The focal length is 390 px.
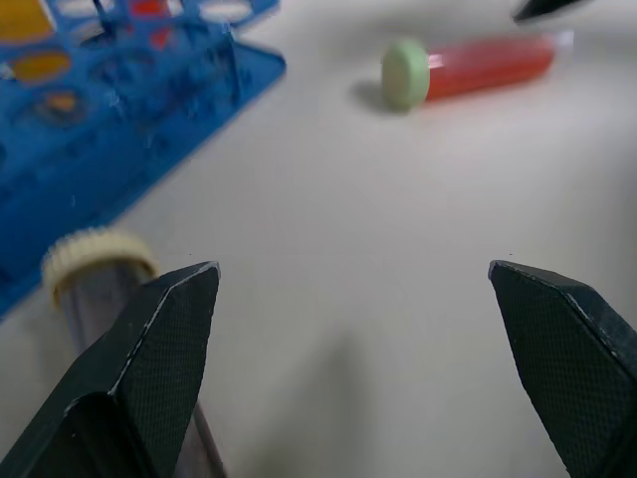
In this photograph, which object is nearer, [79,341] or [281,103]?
[79,341]

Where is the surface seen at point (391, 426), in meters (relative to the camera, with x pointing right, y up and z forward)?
(0.022, -0.057, 0.120)

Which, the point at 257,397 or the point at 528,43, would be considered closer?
the point at 257,397

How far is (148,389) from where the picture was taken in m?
0.06

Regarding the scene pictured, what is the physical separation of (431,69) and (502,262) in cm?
14.8

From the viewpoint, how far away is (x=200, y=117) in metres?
0.21

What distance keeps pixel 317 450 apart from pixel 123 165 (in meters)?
0.14

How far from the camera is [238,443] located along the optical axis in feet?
0.38

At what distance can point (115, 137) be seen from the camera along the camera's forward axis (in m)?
0.16

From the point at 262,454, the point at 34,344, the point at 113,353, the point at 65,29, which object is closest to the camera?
the point at 113,353

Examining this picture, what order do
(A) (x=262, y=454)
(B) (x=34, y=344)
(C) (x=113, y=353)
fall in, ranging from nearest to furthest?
1. (C) (x=113, y=353)
2. (A) (x=262, y=454)
3. (B) (x=34, y=344)

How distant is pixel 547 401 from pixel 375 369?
0.204 feet

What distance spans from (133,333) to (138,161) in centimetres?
13.4

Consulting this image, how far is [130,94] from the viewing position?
158 millimetres

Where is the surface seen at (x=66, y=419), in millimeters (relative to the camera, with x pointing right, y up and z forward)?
(-34, -24, 52)

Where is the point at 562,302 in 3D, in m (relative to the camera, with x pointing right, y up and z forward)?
(0.044, -0.011, 0.071)

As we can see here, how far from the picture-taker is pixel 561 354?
7.1 centimetres

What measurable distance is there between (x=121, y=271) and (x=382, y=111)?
16.0cm

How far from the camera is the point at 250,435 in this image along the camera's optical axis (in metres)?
0.12

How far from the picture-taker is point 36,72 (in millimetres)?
177

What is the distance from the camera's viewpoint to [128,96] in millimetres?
158

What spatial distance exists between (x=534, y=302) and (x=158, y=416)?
0.07 metres

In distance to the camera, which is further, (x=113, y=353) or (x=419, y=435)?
(x=419, y=435)
